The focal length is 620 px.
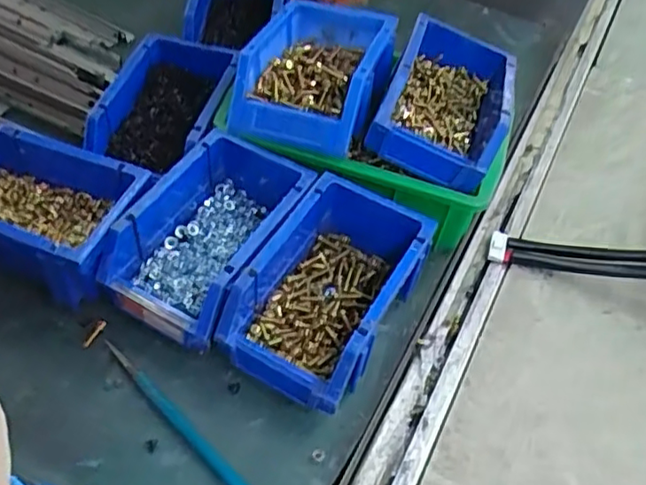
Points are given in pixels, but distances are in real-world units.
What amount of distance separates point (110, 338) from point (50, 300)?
5.6 centimetres

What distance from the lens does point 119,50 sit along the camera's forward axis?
700 mm

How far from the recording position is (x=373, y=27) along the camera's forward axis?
1.863 ft

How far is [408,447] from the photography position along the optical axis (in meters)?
0.454

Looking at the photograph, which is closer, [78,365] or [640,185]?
[78,365]

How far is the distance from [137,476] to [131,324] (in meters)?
0.116

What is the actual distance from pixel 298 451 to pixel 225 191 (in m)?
0.232

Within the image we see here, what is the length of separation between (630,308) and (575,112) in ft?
0.918

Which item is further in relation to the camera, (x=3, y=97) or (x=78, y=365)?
(x=3, y=97)

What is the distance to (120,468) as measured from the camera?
15.93 inches

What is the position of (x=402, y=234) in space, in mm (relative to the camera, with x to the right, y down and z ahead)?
(63, -6, 489)

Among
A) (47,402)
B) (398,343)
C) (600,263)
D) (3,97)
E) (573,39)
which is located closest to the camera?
(47,402)

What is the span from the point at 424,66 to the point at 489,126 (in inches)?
3.22

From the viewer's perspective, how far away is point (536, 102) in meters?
0.687

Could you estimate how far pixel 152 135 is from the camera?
0.565 meters

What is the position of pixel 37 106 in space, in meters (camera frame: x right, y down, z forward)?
(-0.285, -0.135, 0.611)

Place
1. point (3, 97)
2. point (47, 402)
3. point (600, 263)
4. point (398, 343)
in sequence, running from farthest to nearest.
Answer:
1. point (3, 97)
2. point (600, 263)
3. point (398, 343)
4. point (47, 402)

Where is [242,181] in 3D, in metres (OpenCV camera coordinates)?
(-0.071, -0.053, 0.540)

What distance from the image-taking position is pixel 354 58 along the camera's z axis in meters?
0.567

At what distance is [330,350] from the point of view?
0.456 metres

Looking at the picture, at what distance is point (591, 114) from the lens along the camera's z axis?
28.33 inches

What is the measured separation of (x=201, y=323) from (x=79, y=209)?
157 millimetres

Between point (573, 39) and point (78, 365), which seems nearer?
point (78, 365)
